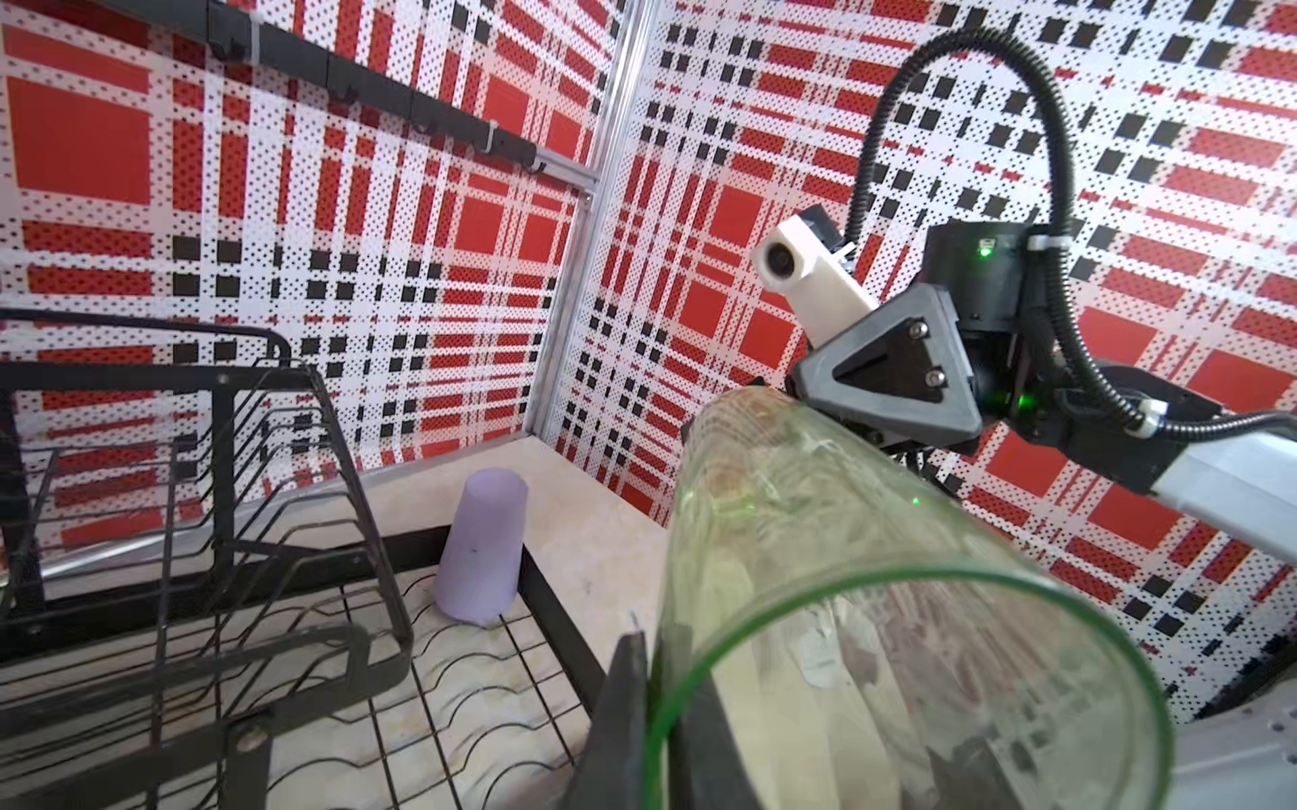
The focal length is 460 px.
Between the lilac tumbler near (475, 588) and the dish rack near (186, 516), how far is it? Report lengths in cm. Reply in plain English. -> roughly 35.4 centimetres
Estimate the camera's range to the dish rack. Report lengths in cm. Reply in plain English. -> About 51.2 centimetres.
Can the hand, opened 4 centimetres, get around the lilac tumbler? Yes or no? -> no
